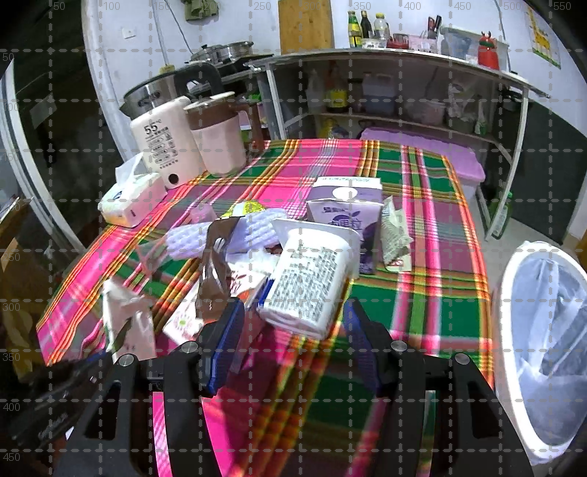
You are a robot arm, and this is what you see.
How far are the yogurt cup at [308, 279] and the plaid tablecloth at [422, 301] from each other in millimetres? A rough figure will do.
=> 96
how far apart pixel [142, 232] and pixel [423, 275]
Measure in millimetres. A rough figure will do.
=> 358
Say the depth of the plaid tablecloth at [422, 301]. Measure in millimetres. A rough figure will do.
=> 150
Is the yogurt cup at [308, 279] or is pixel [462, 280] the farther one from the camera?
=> pixel [462, 280]
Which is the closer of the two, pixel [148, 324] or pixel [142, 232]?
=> pixel [148, 324]
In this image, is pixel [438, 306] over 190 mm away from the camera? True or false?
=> False.
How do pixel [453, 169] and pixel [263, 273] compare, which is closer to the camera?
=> pixel [263, 273]
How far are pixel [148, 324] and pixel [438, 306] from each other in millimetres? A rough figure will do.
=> 222
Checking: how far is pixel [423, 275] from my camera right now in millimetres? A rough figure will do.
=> 165
